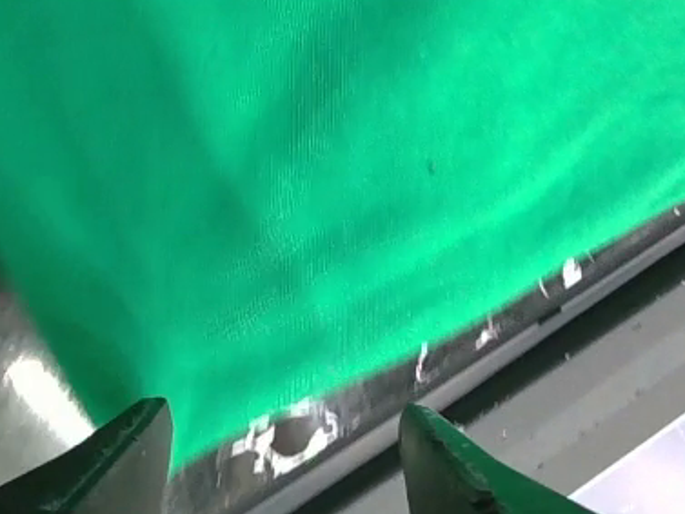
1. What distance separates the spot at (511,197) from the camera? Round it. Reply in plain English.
About 17 cm.
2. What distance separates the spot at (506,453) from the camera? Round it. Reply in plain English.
About 29 cm.
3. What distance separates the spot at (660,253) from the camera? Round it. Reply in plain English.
About 28 cm.
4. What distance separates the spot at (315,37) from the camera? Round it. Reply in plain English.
About 13 cm.
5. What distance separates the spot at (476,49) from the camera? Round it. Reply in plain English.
About 15 cm.
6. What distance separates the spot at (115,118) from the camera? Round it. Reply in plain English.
About 12 cm.
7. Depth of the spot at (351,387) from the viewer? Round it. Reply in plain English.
Around 21 cm.
